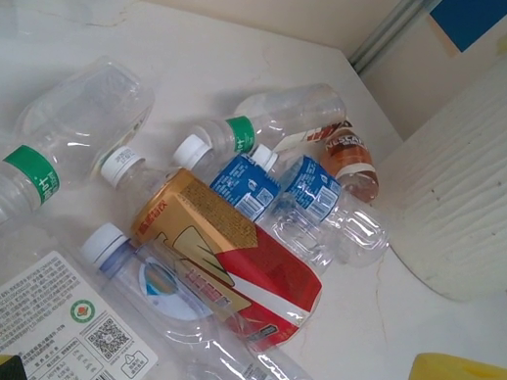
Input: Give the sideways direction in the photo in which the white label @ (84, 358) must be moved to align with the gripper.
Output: Right
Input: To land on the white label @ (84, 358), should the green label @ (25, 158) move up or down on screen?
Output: Down
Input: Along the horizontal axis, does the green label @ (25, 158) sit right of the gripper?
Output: No
